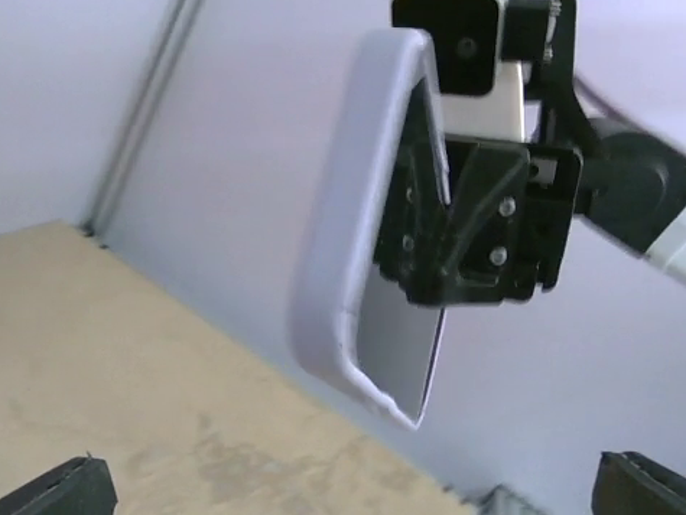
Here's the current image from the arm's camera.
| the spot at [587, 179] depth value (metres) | 0.29 |
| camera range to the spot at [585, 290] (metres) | 0.72 |
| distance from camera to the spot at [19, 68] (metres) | 0.59 |
